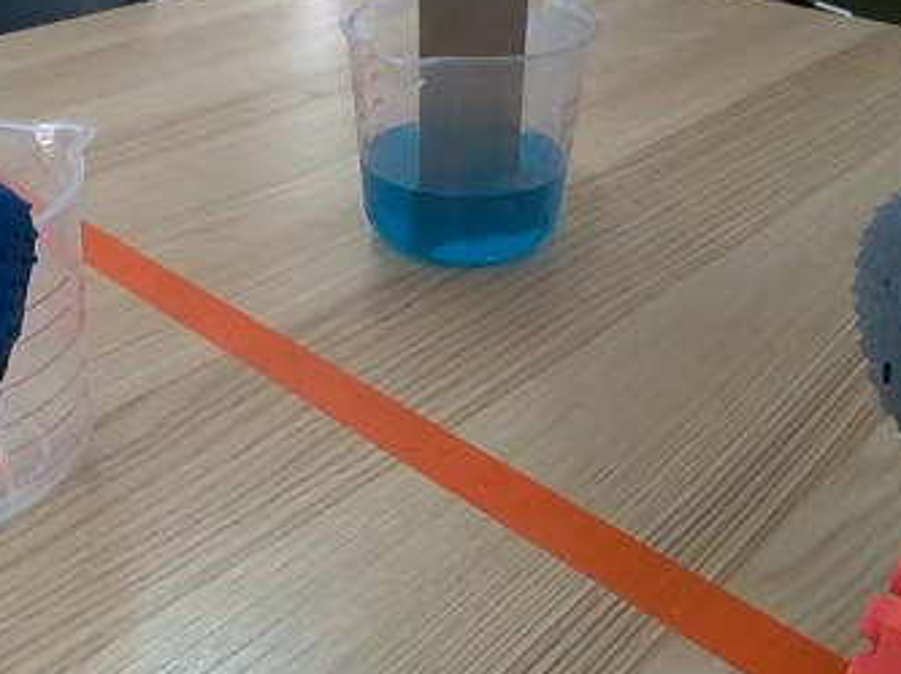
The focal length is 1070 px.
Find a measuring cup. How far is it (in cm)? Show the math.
Location: (472, 209)
Opposite edges: (360, 134), (574, 130)
Apparent size = √((574 - 360)² + (134 - 130)²) = 214 px
Physical size ≈ 7.7 cm
Distance from the camera = focal length · physical size / apparent size = 1070 · 7.7 / 214 = 38.5 cm
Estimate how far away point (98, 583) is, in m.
0.257
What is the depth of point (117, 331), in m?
0.359
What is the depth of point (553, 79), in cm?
36.4
